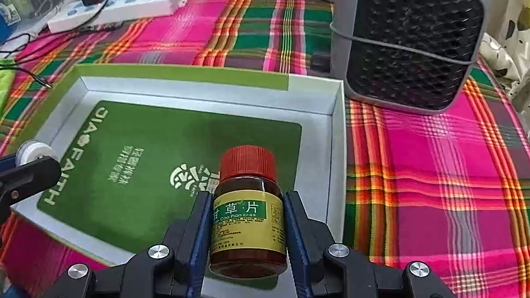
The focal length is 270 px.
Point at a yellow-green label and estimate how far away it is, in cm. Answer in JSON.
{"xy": [247, 218], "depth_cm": 9.7}
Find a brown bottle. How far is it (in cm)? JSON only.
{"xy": [247, 246], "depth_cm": 8.9}
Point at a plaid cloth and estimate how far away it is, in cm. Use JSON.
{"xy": [449, 190], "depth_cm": 15.0}
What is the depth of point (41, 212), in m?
0.16
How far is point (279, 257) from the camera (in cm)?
9.2
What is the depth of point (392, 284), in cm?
6.3
